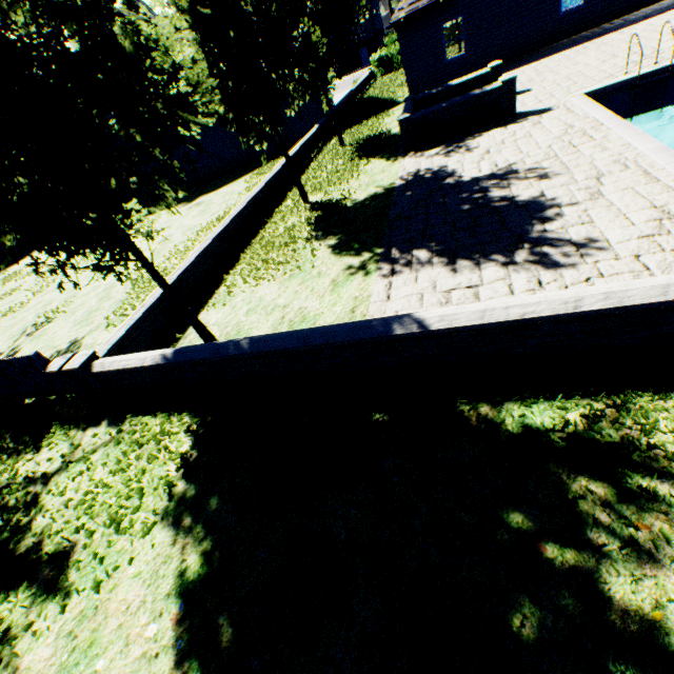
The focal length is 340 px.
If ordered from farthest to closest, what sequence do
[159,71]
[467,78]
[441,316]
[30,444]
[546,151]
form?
[467,78] → [546,151] → [30,444] → [159,71] → [441,316]

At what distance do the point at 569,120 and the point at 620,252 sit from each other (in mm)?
6352

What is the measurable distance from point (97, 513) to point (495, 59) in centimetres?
2339

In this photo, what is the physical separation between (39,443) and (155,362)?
316cm

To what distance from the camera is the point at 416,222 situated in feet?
25.0

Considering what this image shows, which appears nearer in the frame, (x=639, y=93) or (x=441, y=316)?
(x=441, y=316)

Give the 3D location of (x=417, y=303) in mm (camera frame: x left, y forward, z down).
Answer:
(-1315, 5500, -541)

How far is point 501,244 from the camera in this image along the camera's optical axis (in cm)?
586

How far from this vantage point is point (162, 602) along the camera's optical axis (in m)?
3.45

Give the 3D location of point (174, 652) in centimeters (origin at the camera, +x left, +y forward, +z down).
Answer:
(149, 309, 289)

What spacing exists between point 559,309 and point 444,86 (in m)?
13.4

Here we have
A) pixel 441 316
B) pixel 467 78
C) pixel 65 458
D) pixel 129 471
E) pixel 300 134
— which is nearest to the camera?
pixel 441 316

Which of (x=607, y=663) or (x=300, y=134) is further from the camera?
(x=300, y=134)

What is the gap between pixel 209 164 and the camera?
23734mm

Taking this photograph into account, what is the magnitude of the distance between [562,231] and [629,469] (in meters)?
4.12

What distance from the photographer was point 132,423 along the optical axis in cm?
583

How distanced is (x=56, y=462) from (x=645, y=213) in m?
10.4

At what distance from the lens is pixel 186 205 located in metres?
19.7

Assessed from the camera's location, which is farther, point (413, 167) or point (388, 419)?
point (413, 167)

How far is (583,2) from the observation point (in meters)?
15.1

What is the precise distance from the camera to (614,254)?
4.74 metres

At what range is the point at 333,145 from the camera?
56.5 ft

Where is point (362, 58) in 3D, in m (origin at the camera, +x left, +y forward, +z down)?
(-4.13, 54.00, -44.63)
